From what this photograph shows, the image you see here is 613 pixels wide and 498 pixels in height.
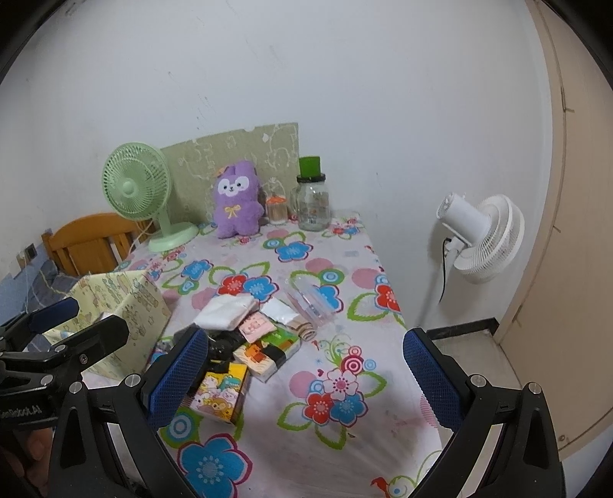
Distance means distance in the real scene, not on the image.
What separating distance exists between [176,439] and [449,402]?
0.900 feet

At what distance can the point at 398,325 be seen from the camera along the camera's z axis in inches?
12.34

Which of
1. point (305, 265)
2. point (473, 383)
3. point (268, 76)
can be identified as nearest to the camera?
point (473, 383)

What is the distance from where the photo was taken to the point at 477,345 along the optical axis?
98.5 centimetres

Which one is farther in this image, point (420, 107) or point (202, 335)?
point (420, 107)

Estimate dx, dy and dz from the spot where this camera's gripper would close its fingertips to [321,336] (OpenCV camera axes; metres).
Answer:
(0.022, 0.066, 0.183)

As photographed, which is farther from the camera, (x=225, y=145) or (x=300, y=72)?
(x=225, y=145)

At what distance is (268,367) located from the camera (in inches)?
9.90

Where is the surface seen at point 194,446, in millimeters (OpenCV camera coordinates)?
(-120, 200, 176)

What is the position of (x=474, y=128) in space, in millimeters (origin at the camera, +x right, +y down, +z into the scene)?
(564, -443, 536)

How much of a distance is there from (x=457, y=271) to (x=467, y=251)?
1.069 ft

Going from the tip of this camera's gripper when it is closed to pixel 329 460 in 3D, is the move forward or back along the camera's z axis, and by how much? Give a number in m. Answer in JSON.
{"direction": "forward", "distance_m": 0.039}

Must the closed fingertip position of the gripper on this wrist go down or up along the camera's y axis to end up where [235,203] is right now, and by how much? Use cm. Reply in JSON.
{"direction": "up", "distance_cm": 19.0}

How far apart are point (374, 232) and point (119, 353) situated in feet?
2.446

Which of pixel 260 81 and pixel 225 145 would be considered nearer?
pixel 260 81

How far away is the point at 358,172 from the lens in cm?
65.4

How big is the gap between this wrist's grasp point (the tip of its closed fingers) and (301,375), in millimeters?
165

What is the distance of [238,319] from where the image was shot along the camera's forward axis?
0.311 meters

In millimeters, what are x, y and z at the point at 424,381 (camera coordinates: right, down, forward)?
(50, 50, 81)

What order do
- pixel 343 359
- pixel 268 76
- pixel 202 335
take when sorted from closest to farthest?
1. pixel 202 335
2. pixel 343 359
3. pixel 268 76

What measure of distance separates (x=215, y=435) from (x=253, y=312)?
19.7 cm

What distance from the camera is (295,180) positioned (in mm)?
673

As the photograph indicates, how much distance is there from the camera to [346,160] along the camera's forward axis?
63.8 centimetres

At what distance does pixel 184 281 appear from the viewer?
449 millimetres

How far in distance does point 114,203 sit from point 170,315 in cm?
39.0

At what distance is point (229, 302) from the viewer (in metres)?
0.348

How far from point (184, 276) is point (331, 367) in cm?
36.9
